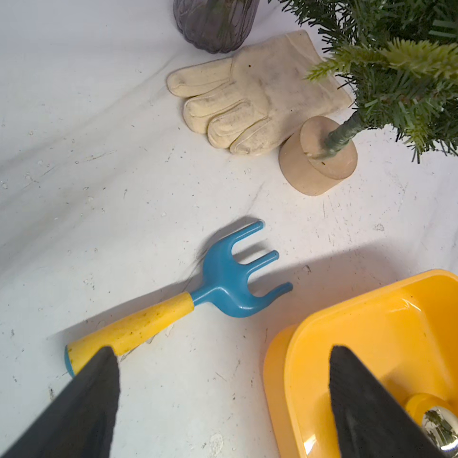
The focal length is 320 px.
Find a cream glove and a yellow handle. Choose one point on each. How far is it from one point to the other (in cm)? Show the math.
Cream glove: at (253, 94), depth ≈ 40.5 cm
Yellow handle: at (136, 328), depth ≈ 25.4 cm
Gap in the image plane ≈ 23.6 cm
Depth gap = 40.5 − 25.4 = 15.1 cm
Distance = √(gap in the image plane² + depth gap²) = √(23.6² + 15.1²) = 28.0 cm
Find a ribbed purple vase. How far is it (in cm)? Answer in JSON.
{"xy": [215, 4], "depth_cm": 36.8}
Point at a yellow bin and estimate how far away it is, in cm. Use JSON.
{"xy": [415, 328], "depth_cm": 37.2}
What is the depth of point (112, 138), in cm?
33.1
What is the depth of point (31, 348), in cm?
24.6
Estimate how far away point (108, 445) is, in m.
0.086
